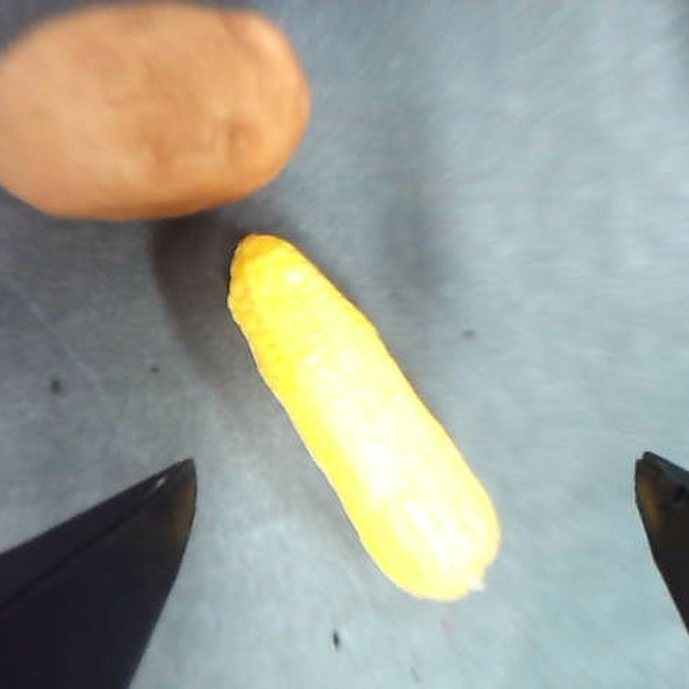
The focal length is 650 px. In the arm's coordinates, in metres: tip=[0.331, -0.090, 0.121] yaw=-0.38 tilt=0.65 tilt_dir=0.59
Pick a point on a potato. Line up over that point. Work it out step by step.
Potato: at (134, 109)
Where the gripper would land: (314, 470)
Error right in the picture ≈ -0.058 m
Error up in the picture ≈ 0.095 m
Picture right, in the arm's axes = (cos(yaw), sin(yaw)) = (cos(-0.38), sin(-0.38)) = (0.929, -0.371)
Picture up, in the arm's axes = (-sin(yaw), cos(yaw)) = (0.371, 0.929)
Move = error right × picture right + error up × picture up = -0.058 × (0.929, -0.371) + 0.095 × (0.371, 0.929) = (-0.019, 0.110) m
New position = tip + move = (0.331, -0.090) + (-0.019, 0.110) = (0.312, 0.020) m
Distance to move = √((-0.019)² + 0.110²) = 0.112 m
Lined up to begin with (within 0.02 m)? 0.112 ≥ 0.02, so no
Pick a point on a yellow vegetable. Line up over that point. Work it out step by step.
Yellow vegetable: at (358, 411)
Where the gripper would land: (314, 470)
Error right in the picture ≈ 0.010 m
Error up in the picture ≈ 0.019 m
Picture right, in the arm's axes = (cos(yaw), sin(yaw)) = (cos(-0.38), sin(-0.38)) = (0.929, -0.371)
Picture up, in the arm's axes = (-sin(yaw), cos(yaw)) = (0.371, 0.929)
Move = error right × picture right + error up × picture up = 0.010 × (0.929, -0.371) + 0.019 × (0.371, 0.929) = (0.016, 0.014) m
New position = tip + move = (0.331, -0.090) + (0.016, 0.014) = (0.347, -0.076) m
Distance to move = √(0.016² + 0.014²) = 0.021 m
Lined up to begin with (within 0.02 m)? 0.021 ≥ 0.02, so no
